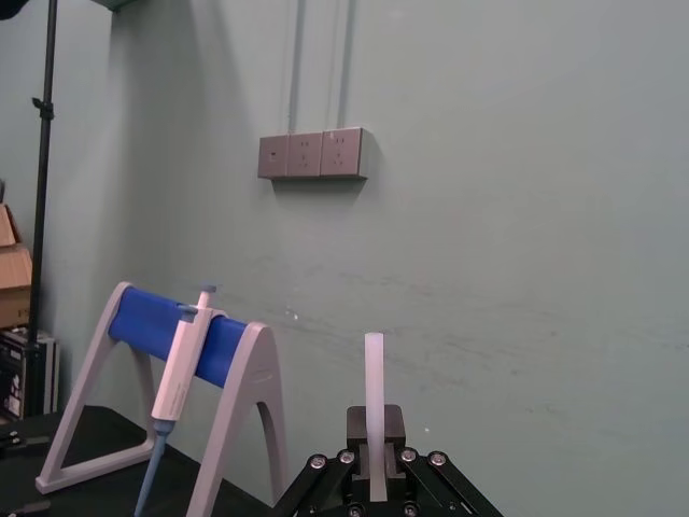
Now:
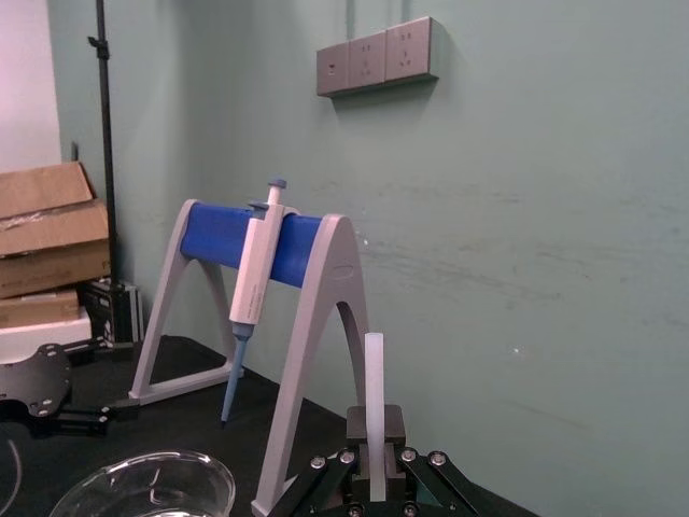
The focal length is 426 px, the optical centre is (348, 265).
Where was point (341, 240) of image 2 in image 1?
[262, 348]
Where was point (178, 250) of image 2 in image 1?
[106, 332]
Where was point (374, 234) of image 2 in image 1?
[304, 310]
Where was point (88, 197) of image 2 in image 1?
[11, 242]
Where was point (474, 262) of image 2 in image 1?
[392, 345]
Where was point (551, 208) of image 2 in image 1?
[458, 304]
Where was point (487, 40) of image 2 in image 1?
[408, 153]
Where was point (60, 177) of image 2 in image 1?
out of view
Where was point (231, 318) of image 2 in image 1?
[154, 414]
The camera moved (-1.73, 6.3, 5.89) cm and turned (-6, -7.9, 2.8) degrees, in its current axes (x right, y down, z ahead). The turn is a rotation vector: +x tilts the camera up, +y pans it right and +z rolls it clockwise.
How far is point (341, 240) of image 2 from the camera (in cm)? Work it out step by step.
In image 1: (262, 348)
Lens distortion: small
With the camera's turn undone = (262, 348) rotated by (6, 7.9, -2.8) degrees = (326, 304)
Parallax in y = 304 - 240 = 64 px
Pixels from centre = 304 - 265 = 39 px
Depth = (focal length × move down - pixels from centre × move ahead) / parallax = (426 × 6.3 - 39 × 5.89) / 64 = (2683.8 - 229.71) / 64 = 2454.09 / 64 = 38.3 cm
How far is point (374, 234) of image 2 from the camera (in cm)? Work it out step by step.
In image 1: (304, 310)
Lens distortion: small
With the camera's turn undone = (304, 310) rotated by (6, 7.9, -2.8) degrees = (364, 266)
Parallax in y = 266 - 234 = 32 px
Pixels from centre = 266 - 265 = 1 px
Depth = (focal length × move down - pixels from centre × move ahead) / parallax = (426 × 6.3 - 1 × 5.89) / 32 = (2683.8 - 5.89) / 32 = 2677.91 / 32 = 83.7 cm
